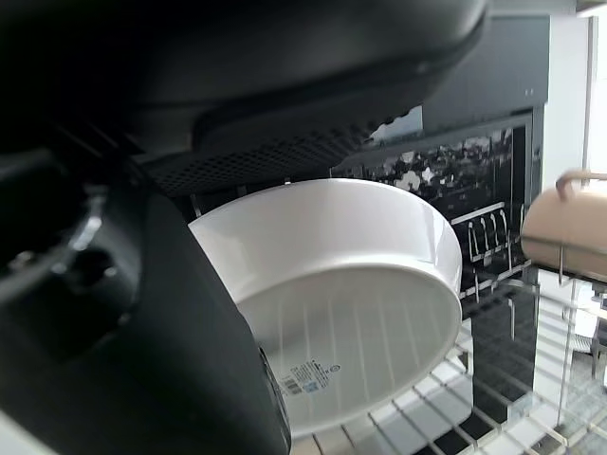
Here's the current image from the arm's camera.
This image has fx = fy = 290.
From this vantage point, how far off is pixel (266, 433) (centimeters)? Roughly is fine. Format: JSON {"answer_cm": 8}
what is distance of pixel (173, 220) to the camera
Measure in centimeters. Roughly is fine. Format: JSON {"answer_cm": 6}
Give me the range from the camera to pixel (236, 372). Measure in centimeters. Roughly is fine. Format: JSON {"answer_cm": 7}
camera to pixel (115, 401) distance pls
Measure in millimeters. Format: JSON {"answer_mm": 47}
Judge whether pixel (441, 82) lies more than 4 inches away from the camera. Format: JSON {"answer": false}
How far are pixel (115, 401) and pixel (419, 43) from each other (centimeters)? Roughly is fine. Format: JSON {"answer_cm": 8}
